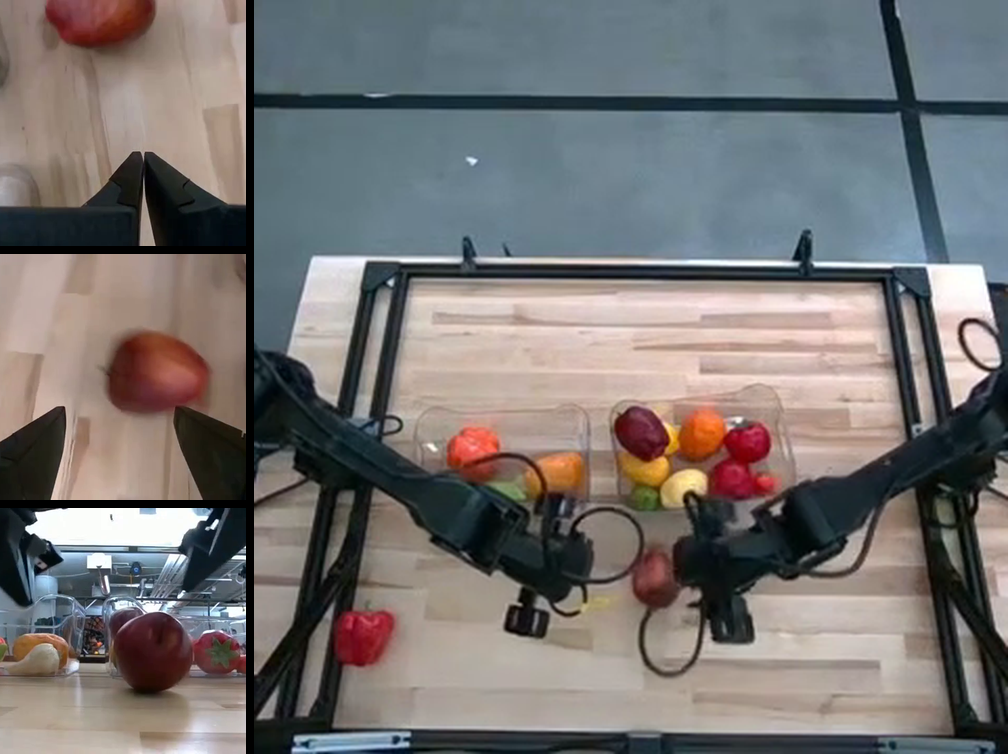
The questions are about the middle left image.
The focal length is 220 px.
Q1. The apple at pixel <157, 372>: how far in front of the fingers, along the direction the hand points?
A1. 6.4 centimetres

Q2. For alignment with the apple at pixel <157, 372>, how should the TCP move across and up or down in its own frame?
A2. 3.1 centimetres right / 0.0 centimetres up

